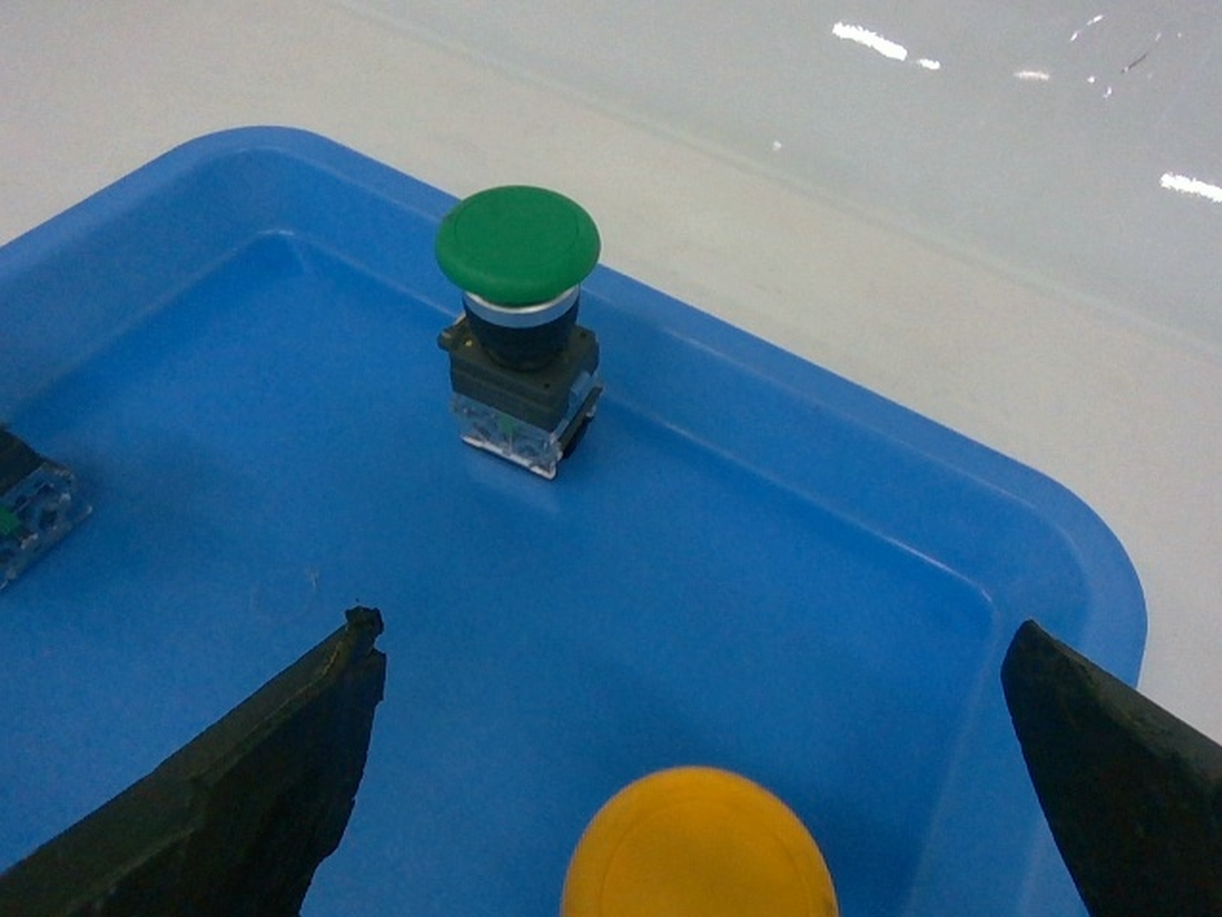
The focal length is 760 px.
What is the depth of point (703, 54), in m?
0.330
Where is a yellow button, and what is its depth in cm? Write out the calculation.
Location: (697, 843)
Endpoints: (579, 841), (814, 841)
Span in pixels = 814 - 579 = 235 px
Actual span ≈ 3.3 cm
Depth = focal length * actual span / span in pixels = 760 * 3.3 / 235 = 10.7 cm
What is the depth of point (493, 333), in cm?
18.0
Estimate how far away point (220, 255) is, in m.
0.266
